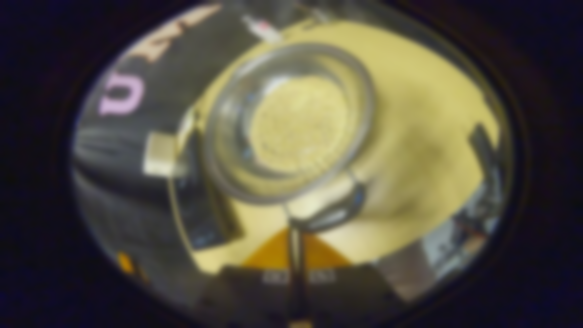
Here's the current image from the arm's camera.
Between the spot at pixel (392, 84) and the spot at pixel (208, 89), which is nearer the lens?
Between the spot at pixel (208, 89) and the spot at pixel (392, 84), the one closer to the camera is the spot at pixel (392, 84).
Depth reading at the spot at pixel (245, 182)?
Judging by eye, the spot at pixel (245, 182) is 7.4 in from the camera.
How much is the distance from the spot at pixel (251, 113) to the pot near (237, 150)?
The spot at pixel (251, 113) and the pot near (237, 150) sit about 3.3 in from each other.
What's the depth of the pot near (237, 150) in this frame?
The pot near (237, 150) has a depth from the camera of 9.3 in.
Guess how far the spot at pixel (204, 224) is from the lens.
Judging by eye, the spot at pixel (204, 224) is 9.2 in from the camera.
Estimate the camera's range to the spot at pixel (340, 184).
The spot at pixel (340, 184) is at a depth of 6.9 in.
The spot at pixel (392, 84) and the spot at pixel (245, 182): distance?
A string stretched from the spot at pixel (392, 84) to the spot at pixel (245, 182) would measure 10.9 in.
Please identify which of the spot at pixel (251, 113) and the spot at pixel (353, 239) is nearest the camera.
Of the spot at pixel (251, 113) and the spot at pixel (353, 239), the shallower in depth is the spot at pixel (353, 239).
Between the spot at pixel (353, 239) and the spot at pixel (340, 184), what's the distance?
Measured in 3D, the distance from the spot at pixel (353, 239) to the spot at pixel (340, 184) is 3.4 in.
